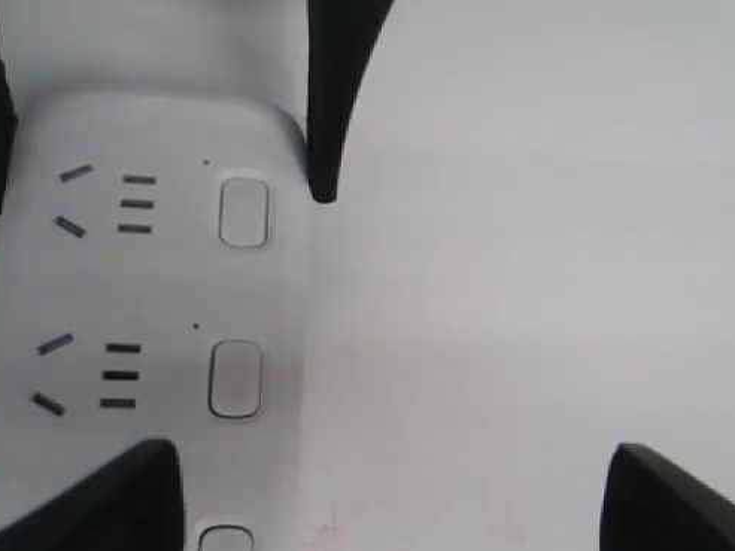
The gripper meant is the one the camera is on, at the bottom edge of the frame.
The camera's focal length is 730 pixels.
fingertip plane to the power strip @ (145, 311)	2.4 in
planar fingertip move to the power strip	left: 2.2 in / up: 0.7 in
